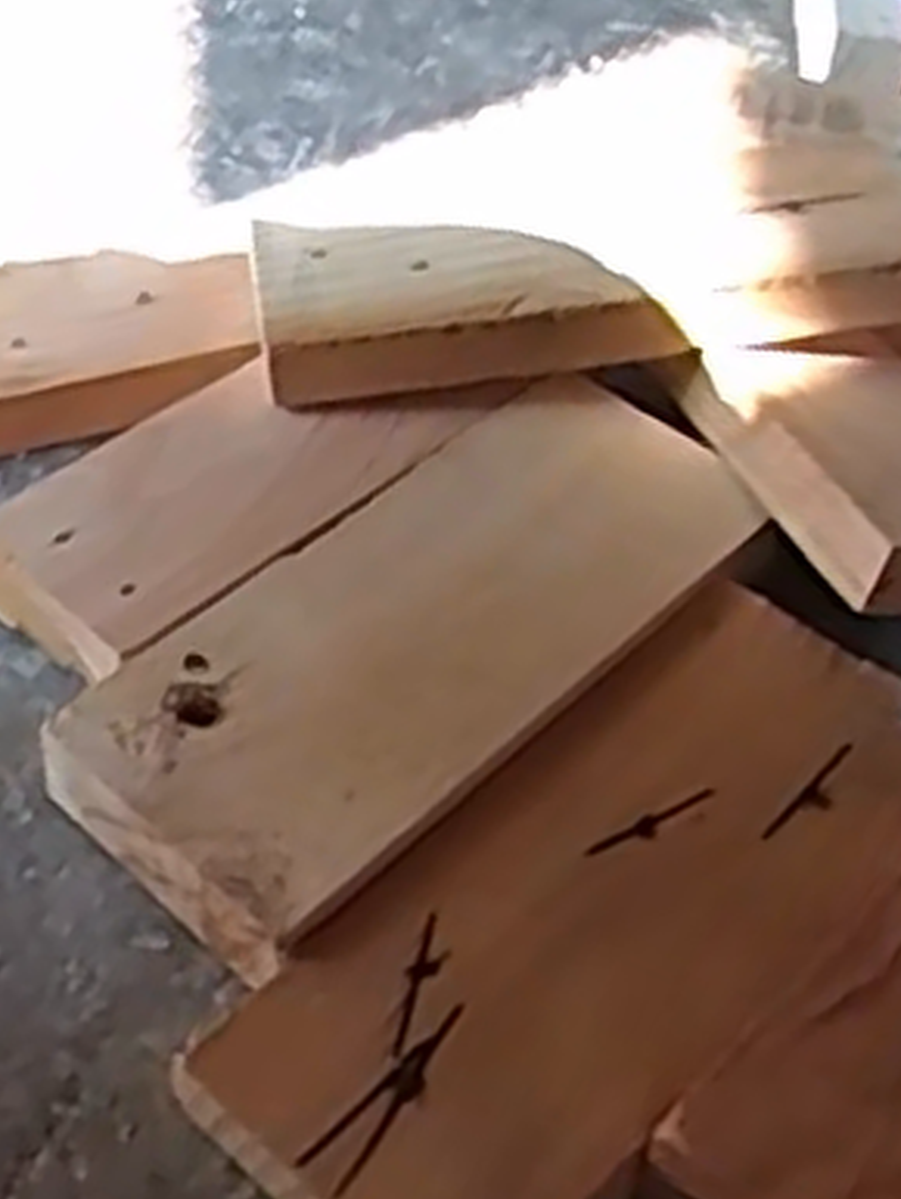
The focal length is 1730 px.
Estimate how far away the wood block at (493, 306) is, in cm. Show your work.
Edges: (257, 331), (679, 331)
Actual size: about 12.7 cm
Size in the image = 679 - 257 = 422 px
Depth = focal length * actual size / size in the image = 1730 * 12.7 / 422 = 52.1 cm
